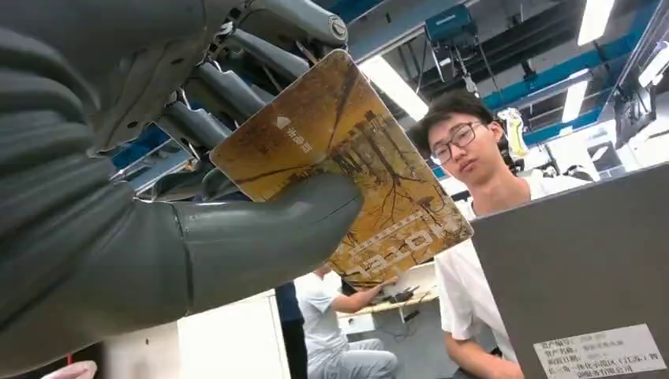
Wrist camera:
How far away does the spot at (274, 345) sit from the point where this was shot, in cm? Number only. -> 58.1
